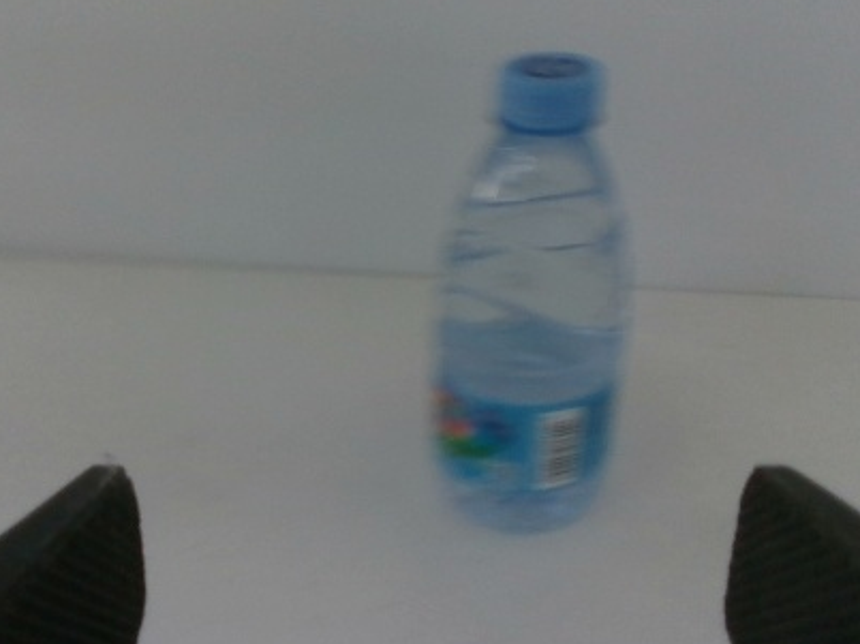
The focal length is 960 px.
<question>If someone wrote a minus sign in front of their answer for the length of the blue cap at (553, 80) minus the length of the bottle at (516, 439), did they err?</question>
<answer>No.</answer>
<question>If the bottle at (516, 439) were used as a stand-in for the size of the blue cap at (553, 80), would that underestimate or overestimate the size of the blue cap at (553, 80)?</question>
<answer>Overestimate.</answer>
